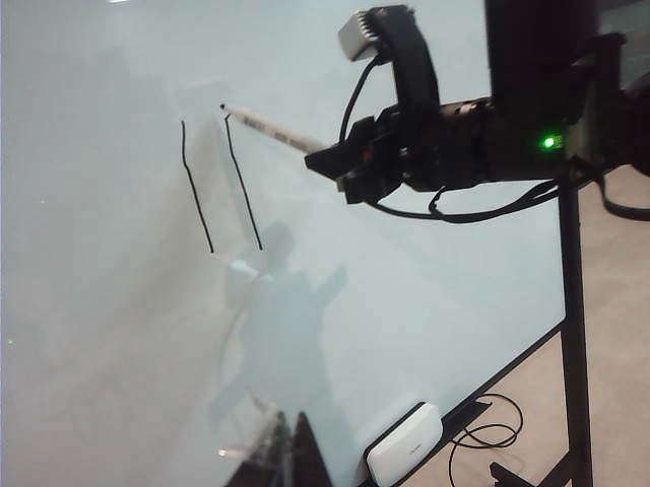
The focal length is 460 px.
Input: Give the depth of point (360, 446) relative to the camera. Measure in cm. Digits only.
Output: 62
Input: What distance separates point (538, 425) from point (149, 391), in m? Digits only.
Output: 1.43
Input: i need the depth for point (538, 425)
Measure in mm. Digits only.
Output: 1514
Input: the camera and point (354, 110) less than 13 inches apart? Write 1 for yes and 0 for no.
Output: 0
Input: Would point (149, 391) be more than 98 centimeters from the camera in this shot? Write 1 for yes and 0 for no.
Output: 0
